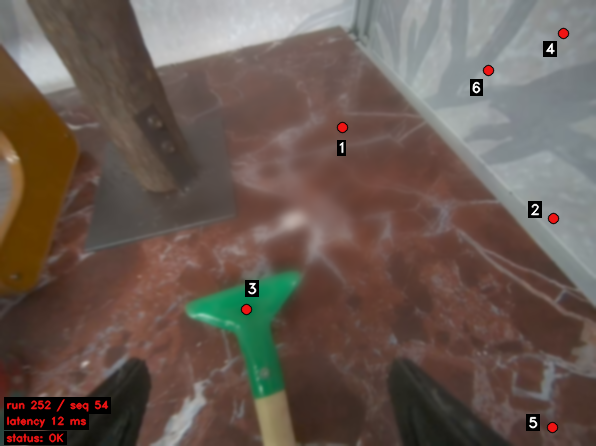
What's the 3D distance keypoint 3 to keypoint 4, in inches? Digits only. 13.0
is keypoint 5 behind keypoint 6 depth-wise no
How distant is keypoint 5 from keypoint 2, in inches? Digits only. 7.4
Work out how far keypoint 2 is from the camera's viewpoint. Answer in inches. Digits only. 10.9
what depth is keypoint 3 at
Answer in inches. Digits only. 5.9
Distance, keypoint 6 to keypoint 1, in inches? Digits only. 6.5
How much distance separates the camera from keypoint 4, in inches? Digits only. 9.5
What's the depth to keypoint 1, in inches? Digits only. 11.8
